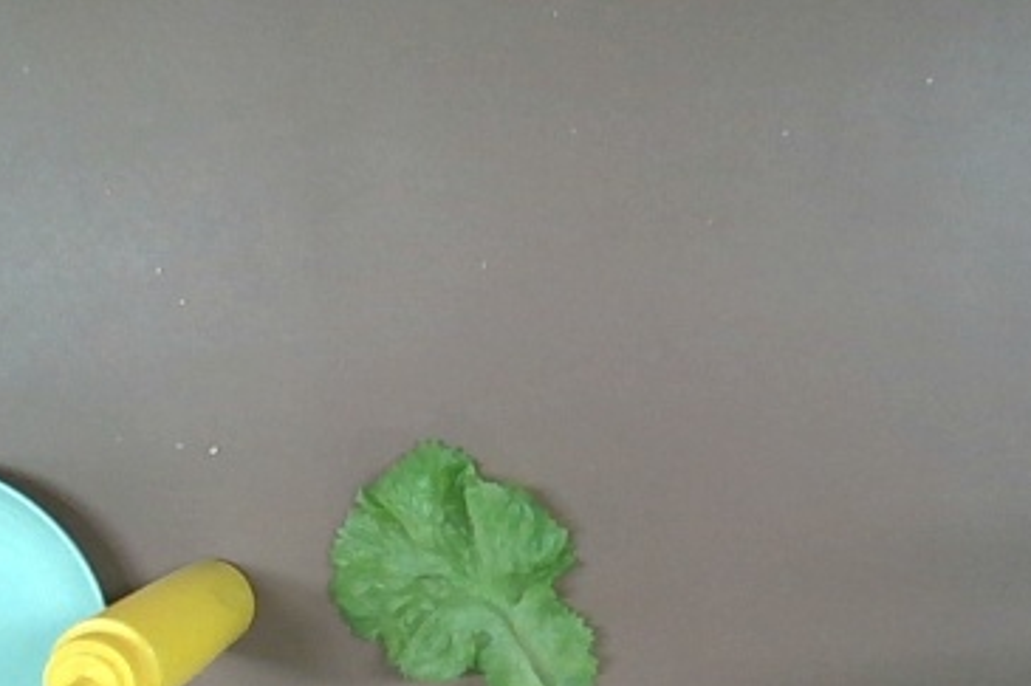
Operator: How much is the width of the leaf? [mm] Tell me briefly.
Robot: roughly 142 mm
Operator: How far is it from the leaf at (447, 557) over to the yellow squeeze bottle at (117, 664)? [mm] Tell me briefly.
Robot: About 180 mm.
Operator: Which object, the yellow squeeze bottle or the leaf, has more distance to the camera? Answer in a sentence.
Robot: The more distant is the leaf.
